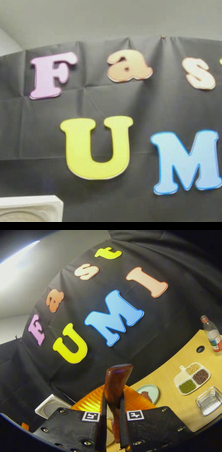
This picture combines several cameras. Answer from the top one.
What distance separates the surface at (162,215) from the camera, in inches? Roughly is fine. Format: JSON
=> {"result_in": 32}
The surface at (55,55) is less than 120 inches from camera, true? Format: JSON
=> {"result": true}
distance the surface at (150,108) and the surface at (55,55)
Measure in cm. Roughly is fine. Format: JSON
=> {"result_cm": 74}
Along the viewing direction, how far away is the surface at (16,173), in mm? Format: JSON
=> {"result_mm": 918}
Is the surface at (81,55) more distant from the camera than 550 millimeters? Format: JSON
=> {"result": true}
